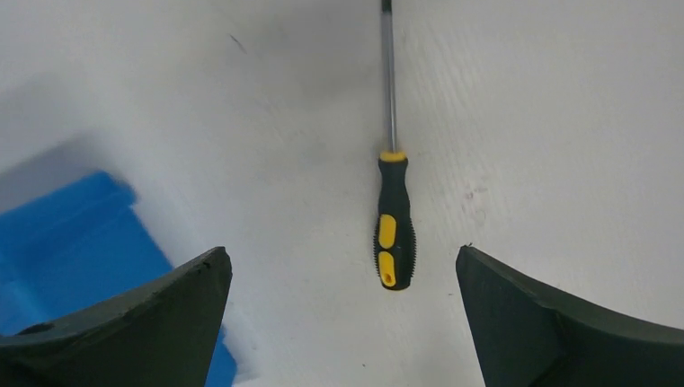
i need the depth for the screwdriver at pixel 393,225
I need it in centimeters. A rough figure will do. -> The distance from the camera to the screwdriver at pixel 393,225 is 27 cm.
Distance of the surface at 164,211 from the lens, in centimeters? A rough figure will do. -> The estimated depth of the surface at 164,211 from the camera is 31 cm.
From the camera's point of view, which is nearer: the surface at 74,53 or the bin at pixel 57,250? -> For the surface at 74,53 versus the bin at pixel 57,250, closer to the camera is the bin at pixel 57,250.
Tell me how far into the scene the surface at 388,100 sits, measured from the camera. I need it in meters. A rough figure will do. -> The camera is separated from the surface at 388,100 by 0.27 m.
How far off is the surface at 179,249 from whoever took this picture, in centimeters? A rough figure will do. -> Measured from the camera, the surface at 179,249 is 32 cm away.
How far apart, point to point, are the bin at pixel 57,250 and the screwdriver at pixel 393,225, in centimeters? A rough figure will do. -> A string stretched from the bin at pixel 57,250 to the screwdriver at pixel 393,225 would measure 21 cm.
